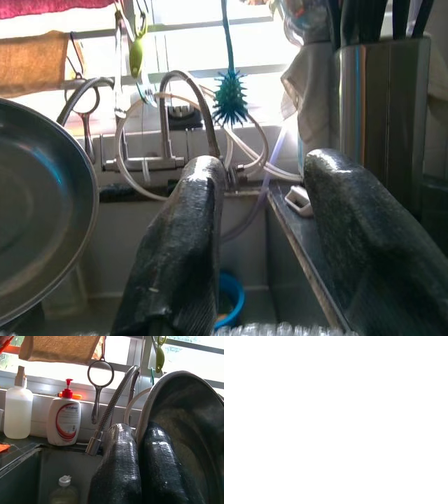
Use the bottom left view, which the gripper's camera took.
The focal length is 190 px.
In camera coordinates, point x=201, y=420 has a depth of 20 centimeters.
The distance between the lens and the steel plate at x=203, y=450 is 20 centimeters.
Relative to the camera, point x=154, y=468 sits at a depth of 6 centimeters.
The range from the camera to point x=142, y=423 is 9 centimeters.
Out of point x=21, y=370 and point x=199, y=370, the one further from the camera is point x=199, y=370.
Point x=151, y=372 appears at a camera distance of 51 centimeters.
